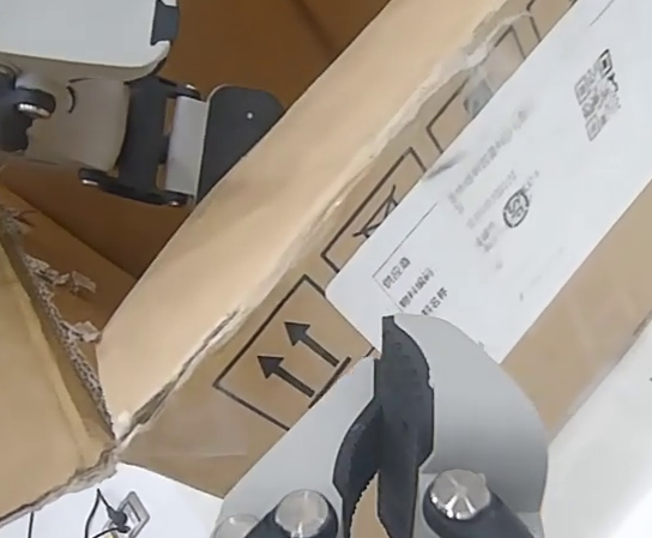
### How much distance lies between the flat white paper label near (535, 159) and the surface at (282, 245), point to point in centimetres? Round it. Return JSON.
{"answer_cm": 8}

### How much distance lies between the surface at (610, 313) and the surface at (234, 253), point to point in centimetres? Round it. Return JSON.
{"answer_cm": 14}

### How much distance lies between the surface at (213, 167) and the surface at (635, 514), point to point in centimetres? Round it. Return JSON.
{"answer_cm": 21}

